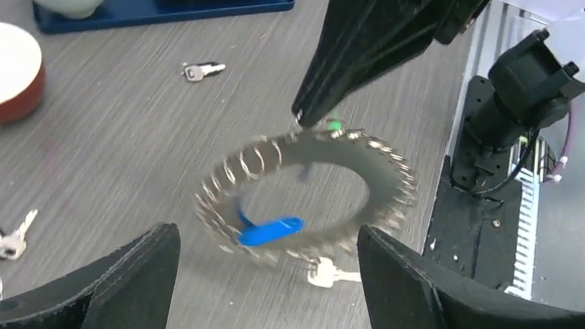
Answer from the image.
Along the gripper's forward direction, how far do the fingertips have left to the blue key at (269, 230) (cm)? 6.7 cm
